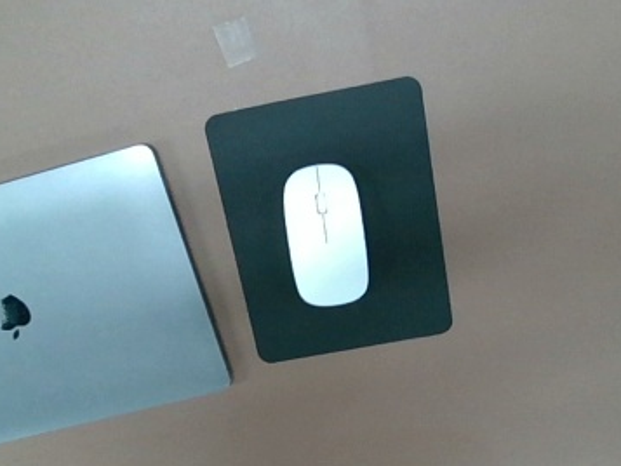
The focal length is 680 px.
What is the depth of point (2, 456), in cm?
59.9
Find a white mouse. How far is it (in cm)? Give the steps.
Location: (327, 244)
Edges: (315, 166), (335, 304)
Apparent span = √((335 - 315)² + (304 - 166)²) = 139 px
Actual span ≈ 10.8 cm
Depth = focal length · actual span / apparent span = 680 · 10.8 / 139 = 52.8 cm
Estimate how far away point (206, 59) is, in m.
0.49
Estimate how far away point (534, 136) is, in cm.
50.3
